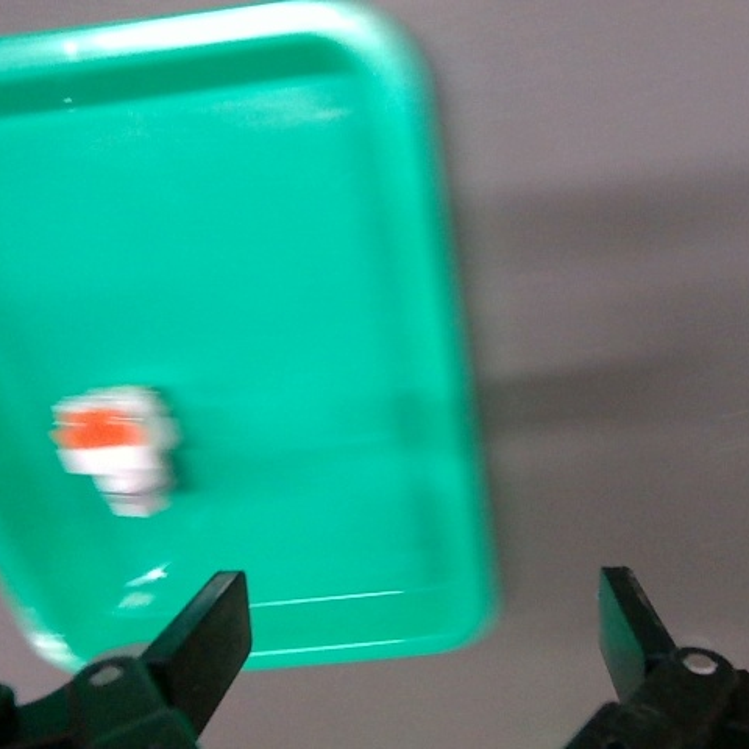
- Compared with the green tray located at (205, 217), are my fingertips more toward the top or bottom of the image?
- bottom
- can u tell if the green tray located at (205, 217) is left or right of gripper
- left
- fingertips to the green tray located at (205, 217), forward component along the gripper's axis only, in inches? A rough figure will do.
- approximately 5 inches
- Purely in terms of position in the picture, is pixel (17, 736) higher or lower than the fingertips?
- lower
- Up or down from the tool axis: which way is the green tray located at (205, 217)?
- up
